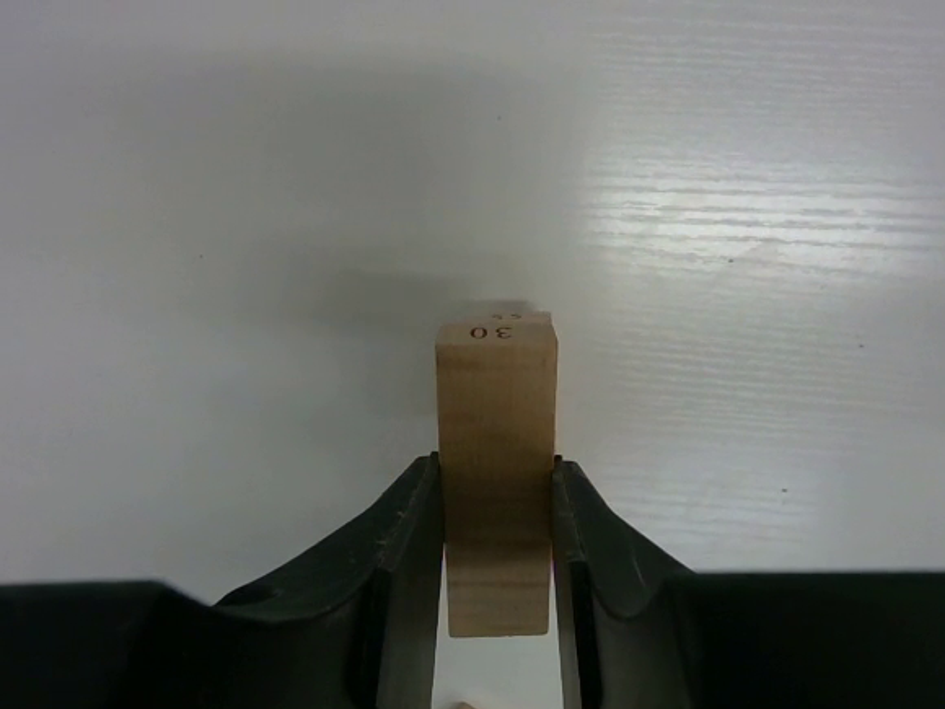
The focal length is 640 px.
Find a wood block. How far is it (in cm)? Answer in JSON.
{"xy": [497, 391], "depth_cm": 13.1}
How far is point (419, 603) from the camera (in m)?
0.105
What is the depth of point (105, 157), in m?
0.189
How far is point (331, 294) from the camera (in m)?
0.200
